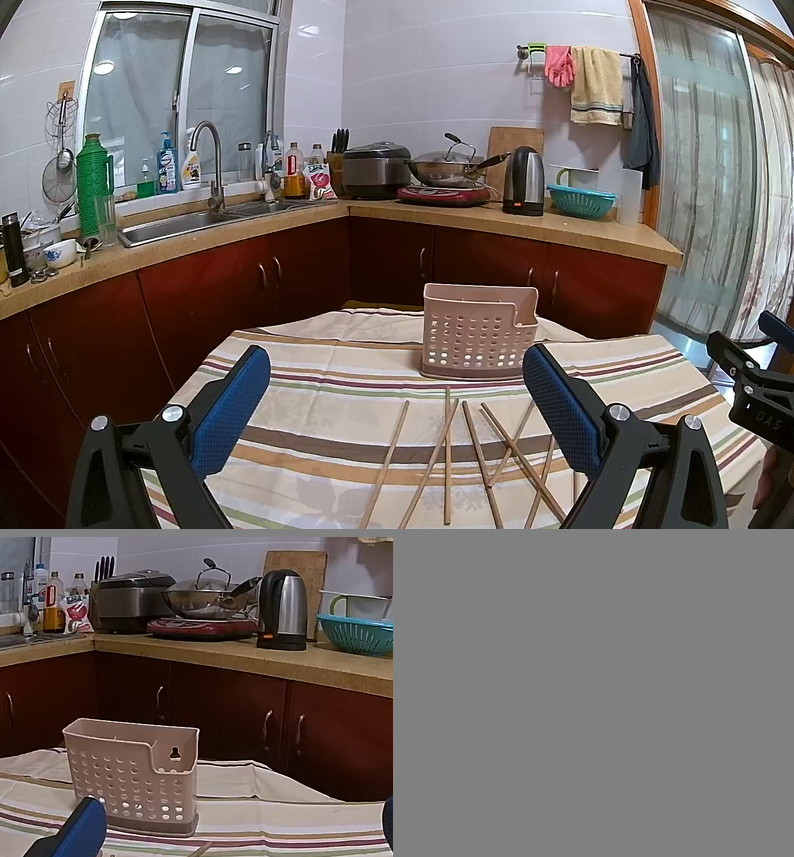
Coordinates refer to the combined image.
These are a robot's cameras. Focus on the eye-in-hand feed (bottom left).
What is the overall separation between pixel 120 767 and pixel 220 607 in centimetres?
81.9

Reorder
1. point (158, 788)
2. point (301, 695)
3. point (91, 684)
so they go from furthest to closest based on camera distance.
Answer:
point (91, 684) > point (301, 695) > point (158, 788)

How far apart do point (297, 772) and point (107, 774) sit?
0.520m

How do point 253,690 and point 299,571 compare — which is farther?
point 299,571

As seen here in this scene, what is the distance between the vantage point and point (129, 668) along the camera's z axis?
1100 millimetres

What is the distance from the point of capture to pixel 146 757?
43.1 cm

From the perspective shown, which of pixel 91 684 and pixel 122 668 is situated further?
pixel 91 684

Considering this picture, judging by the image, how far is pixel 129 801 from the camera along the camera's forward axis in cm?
45.8

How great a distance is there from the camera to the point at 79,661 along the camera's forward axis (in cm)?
114.5

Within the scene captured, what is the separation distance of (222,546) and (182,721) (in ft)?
2.913

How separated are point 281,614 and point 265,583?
0.321 ft

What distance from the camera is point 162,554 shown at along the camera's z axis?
5.458 ft

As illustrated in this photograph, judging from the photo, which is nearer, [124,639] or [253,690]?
[253,690]

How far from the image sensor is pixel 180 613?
1181 millimetres

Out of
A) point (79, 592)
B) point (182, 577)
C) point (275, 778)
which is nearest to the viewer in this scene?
point (275, 778)

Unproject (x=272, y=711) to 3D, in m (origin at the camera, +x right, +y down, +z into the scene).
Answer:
(0.183, 0.035, 0.808)

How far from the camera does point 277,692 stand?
790 millimetres

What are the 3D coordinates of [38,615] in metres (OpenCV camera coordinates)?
(-0.722, -0.365, 1.403)

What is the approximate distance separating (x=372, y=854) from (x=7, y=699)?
3.314 ft

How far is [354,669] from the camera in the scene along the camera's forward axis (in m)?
0.724

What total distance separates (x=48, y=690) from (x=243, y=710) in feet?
2.125

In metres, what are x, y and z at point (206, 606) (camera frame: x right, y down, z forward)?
(0.030, -0.308, 1.134)

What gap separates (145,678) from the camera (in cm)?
106.1
